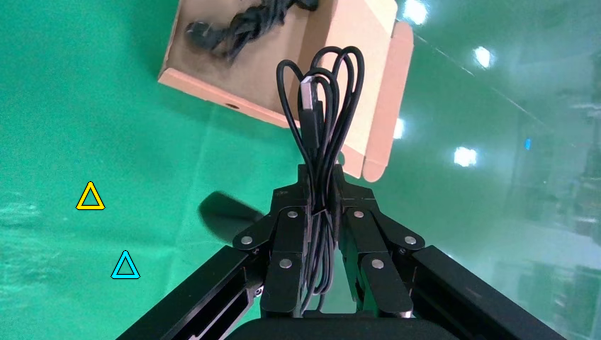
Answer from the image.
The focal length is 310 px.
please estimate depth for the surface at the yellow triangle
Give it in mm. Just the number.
323
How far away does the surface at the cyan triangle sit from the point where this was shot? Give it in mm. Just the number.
343
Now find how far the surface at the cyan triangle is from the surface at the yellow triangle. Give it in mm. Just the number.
85
